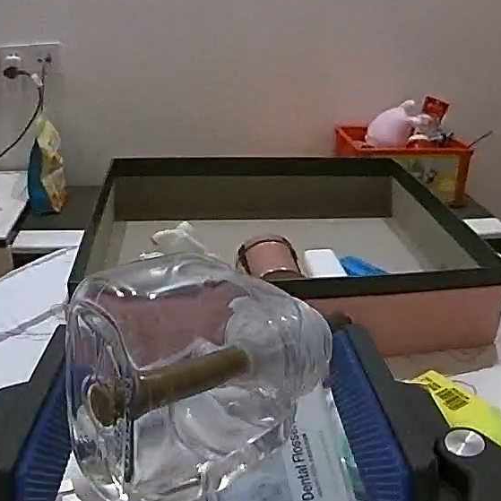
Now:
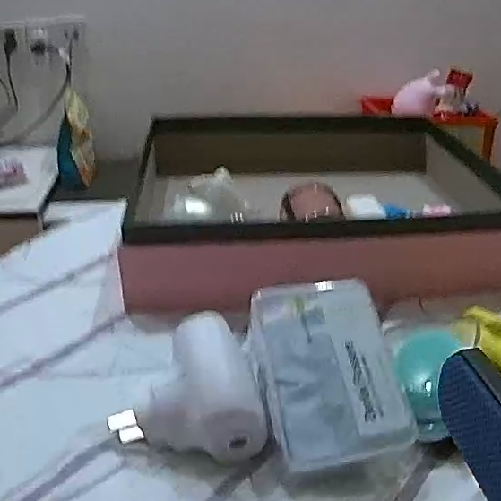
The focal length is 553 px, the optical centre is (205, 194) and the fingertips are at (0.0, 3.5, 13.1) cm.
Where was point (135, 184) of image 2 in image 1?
[90, 230]
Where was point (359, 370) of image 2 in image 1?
[300, 448]
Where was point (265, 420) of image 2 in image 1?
[203, 494]
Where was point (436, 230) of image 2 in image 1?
[395, 289]
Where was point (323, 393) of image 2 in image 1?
[262, 470]
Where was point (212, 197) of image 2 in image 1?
[168, 247]
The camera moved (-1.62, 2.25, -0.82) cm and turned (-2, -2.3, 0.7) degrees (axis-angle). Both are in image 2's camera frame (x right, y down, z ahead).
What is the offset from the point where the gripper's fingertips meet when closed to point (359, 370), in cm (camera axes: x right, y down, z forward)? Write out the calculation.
In image 1: (300, 448)
Lens distortion: too large to triangulate
Estimated depth ≈ 22.1 cm
Right of the camera ≈ 6.6 cm
Down from the camera ≈ 7.5 cm
Offset = (right, down, depth) - fingertips = (6.6, 7.5, 22.1) - (0.0, 3.5, 13.1) = (6.6, 4.0, 9.0) cm
Between the fingers? no
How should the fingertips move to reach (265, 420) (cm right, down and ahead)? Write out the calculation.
In image 1: (203, 494)
Lens distortion: too large to triangulate
Estimated depth ≈ 21.7 cm
Right of the camera ≈ 2.5 cm
Down from the camera ≈ 9.5 cm
Offset = (right, down, depth) - fingertips = (2.5, 9.5, 21.7) - (0.0, 3.5, 13.1) = (2.5, 6.0, 8.6) cm
Between the fingers? no
